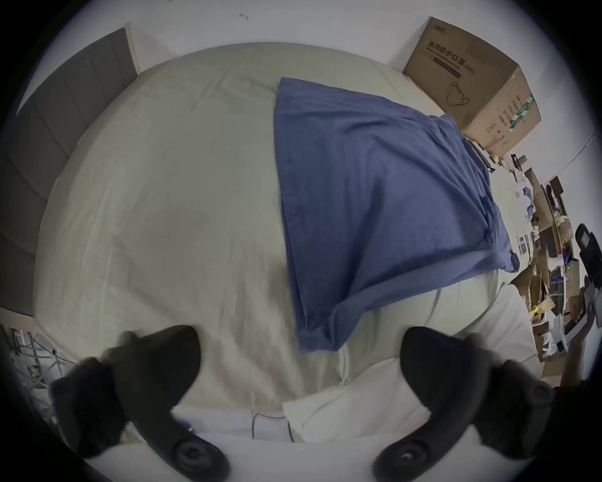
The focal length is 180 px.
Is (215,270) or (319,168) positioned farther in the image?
(319,168)

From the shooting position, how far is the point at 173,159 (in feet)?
0.611

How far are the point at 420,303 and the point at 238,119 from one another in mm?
371

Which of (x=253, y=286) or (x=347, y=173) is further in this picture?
(x=347, y=173)

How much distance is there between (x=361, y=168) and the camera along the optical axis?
21.7 centimetres

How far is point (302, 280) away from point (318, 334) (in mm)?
54

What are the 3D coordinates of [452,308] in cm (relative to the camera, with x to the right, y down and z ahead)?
(22.8, 10.0, 19.1)

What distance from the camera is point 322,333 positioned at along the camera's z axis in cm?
15.3

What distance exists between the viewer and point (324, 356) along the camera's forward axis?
0.147m

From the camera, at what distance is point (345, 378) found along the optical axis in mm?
145

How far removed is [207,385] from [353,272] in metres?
0.186

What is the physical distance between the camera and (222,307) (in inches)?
5.68

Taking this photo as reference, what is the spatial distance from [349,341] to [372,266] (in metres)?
0.083

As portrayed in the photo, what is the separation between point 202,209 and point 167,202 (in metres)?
0.050

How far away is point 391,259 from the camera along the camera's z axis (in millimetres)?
187

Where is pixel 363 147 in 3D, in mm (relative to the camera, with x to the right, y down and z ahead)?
(94, -143, 234)

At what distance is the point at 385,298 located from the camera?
17.3cm

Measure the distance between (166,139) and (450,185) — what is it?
0.497 meters

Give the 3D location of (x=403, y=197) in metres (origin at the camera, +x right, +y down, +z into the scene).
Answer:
(0.143, -0.062, 0.216)

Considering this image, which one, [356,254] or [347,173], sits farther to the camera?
[347,173]

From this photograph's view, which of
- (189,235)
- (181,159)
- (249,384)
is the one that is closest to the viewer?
(249,384)

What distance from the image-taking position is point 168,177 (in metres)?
0.177

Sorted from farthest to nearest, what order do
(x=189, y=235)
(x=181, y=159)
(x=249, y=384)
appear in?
(x=181, y=159) → (x=189, y=235) → (x=249, y=384)
